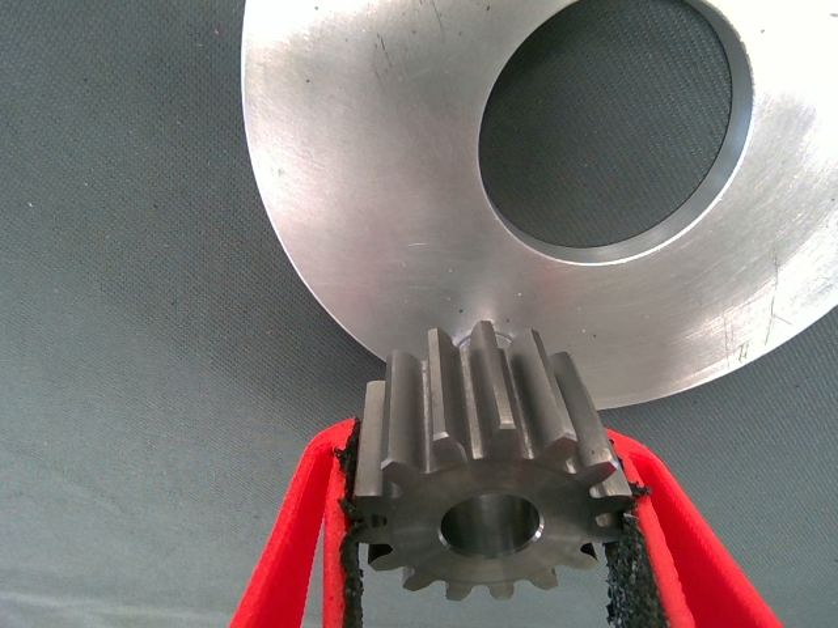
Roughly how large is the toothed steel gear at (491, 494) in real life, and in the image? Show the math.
Physical span ≈ 4.5 cm
Endpoints: (467, 339), (508, 596)
Span in the image = √((508 - 467)² + (596 - 339)²) = 260 px
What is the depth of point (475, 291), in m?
0.11
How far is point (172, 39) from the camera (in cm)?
9.1
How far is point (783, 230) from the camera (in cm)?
10.4
